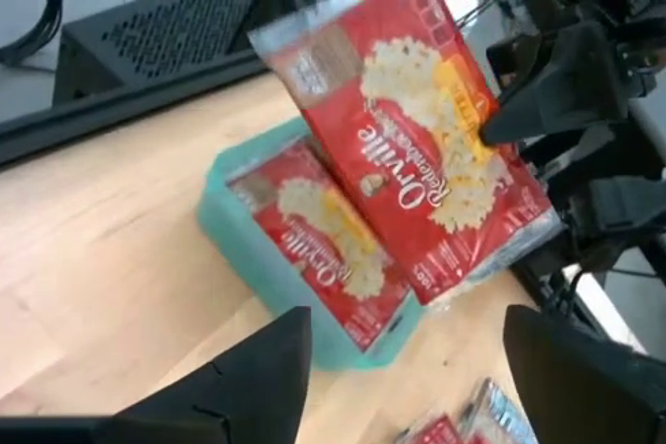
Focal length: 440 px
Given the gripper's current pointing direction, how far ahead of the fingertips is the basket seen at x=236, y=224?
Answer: About 19.1 centimetres.
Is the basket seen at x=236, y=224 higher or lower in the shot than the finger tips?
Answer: Higher.
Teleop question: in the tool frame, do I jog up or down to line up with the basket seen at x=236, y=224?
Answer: Down.
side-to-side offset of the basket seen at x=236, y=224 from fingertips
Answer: 10.1 centimetres left.
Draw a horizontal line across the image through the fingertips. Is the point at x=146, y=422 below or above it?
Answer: Below.
